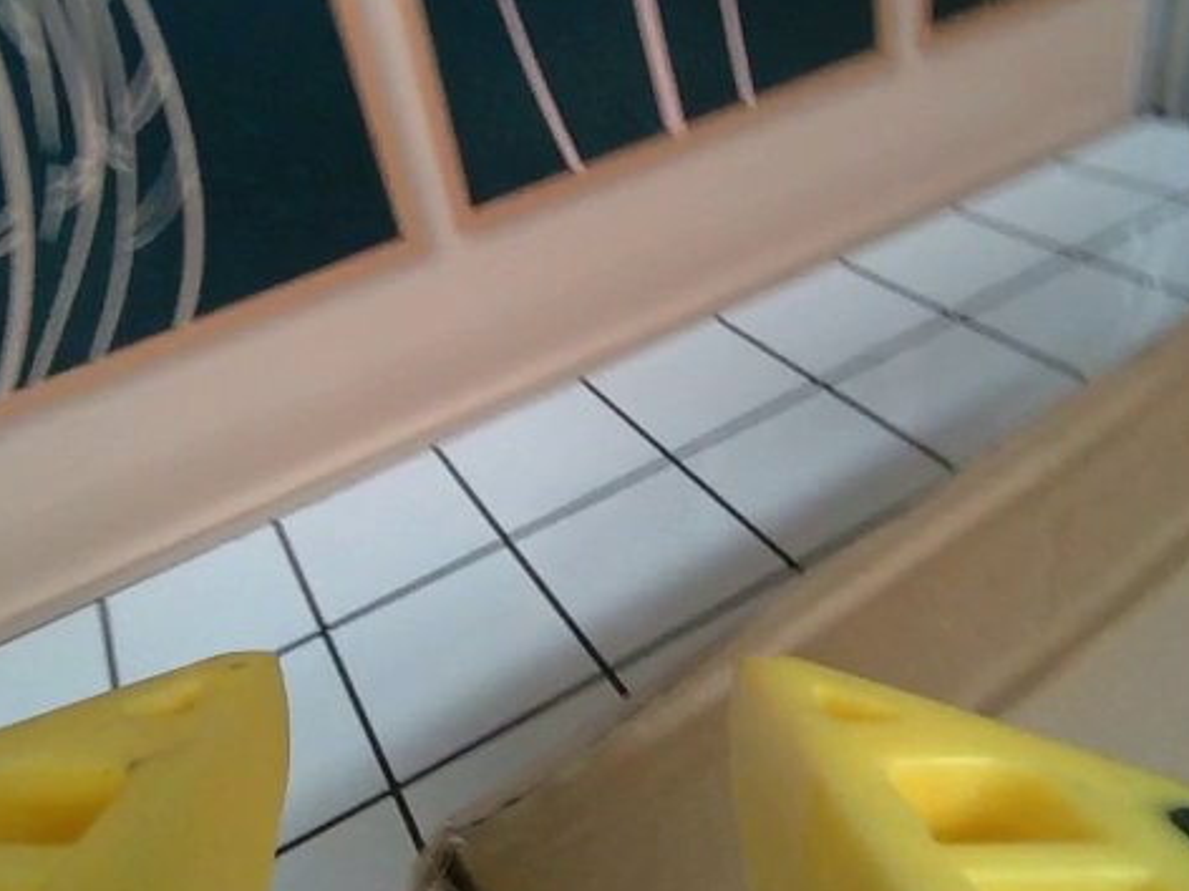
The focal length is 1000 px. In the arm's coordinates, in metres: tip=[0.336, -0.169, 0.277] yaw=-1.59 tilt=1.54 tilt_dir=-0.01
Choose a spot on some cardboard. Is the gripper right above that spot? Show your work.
Cardboard: pixel (1003, 597)
Spot straight below the gripper: below the image
Gap right in the image: about 0.094 m
Gap up in the image: about 0.102 m
Image right, in the arm's axes = (cos(yaw), sin(yaw)) = (cos(-1.59), sin(-1.59)) = (-0.019, -1.000)
Image up, in the arm's axes = (-sin(yaw), cos(yaw)) = (1.000, -0.019)
Move = gap right * image right + gap up * image up = 0.094 * (-0.019, -1.000) + 0.102 * (1.000, -0.019) = (0.100, -0.096) m
Goal = tip + move = (0.336, -0.169) + (0.100, -0.096) = (0.436, -0.265) m
Distance to move = sqrt(0.100^2 + (-0.096)^2) = 0.139 m
Lined up (within 0.02 m)? 0.139 >= 0.02, so no
